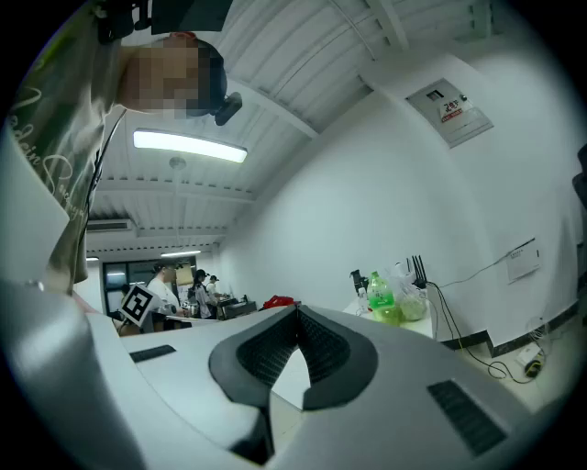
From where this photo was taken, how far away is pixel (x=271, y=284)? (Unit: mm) Estimated at 2342 mm.
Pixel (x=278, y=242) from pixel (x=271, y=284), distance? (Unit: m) 0.777 m
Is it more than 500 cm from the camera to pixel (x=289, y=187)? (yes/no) No.
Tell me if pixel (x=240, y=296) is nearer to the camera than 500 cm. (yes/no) Yes.
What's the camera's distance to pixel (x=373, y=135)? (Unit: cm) About 109.4 cm from the camera.
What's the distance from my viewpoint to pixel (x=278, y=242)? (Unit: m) The depth is 2.152 m.
